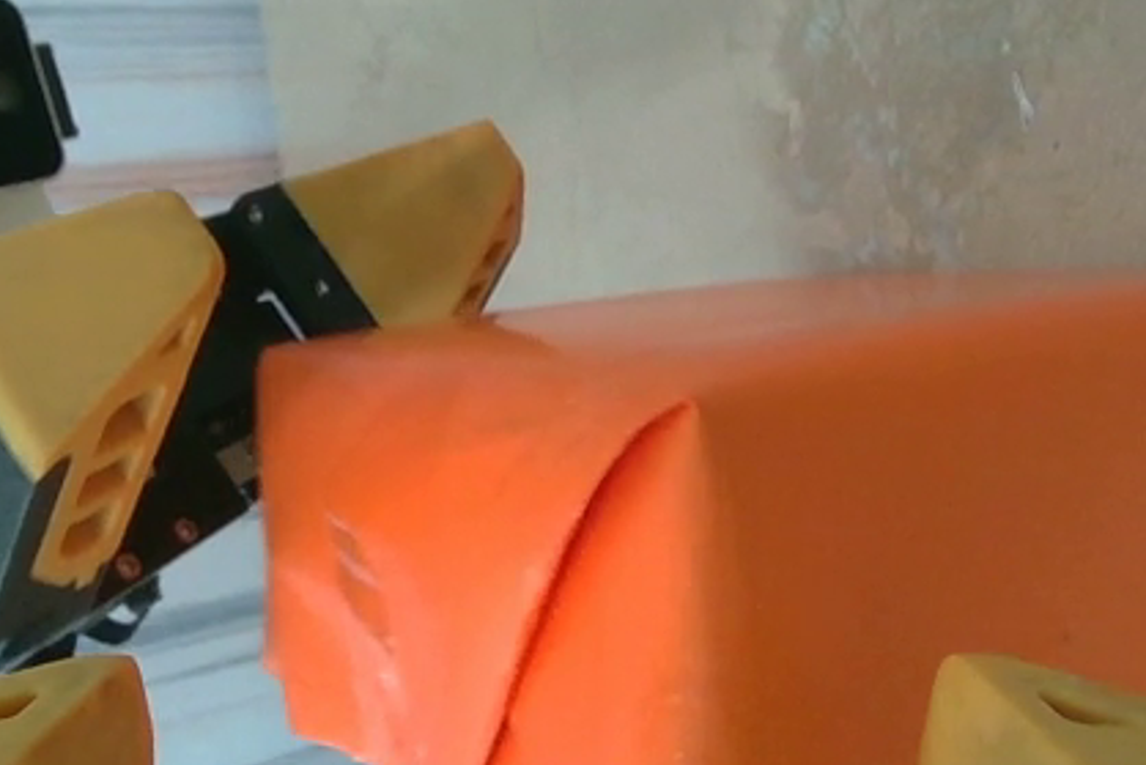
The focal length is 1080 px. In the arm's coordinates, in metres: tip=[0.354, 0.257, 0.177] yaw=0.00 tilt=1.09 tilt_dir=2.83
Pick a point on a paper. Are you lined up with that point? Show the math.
Paper: at (949, 544)
Where the gripper would land if lowered straight down: (787, 633)
Offset right in the image ~ 0.001 m
Offset up in the image ~ 0.005 m
Image right, in the arm's axes = (cos(yaw), sin(yaw)) = (cos(0.00), sin(0.00)) = (1.000, 0.000)
Image up, in the arm's axes = (-sin(yaw), cos(yaw)) = (0.000, 1.000)
Move = offset right * image right + offset up * image up = 0.001 * (1.000, 0.000) + 0.005 * (0.000, 1.000) = (0.001, 0.005) m
New position = tip + move = (0.354, 0.257) + (0.001, 0.005) = (0.355, 0.262) m
Distance to move = sqrt(0.001**2 + 0.005**2) = 0.005 m
Lined up (within 0.02 m)? 0.005 < 0.02, so yes
